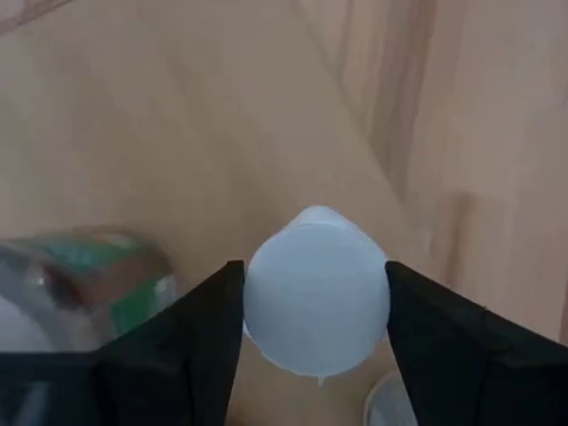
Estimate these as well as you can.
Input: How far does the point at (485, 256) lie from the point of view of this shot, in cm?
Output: 23.5 cm
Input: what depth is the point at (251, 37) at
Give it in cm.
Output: 17.9 cm
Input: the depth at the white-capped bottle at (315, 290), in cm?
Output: 9.7 cm
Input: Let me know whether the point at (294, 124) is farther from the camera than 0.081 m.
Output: yes
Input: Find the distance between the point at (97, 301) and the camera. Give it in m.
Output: 0.111 m
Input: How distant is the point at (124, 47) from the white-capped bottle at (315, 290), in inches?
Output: 5.8 in
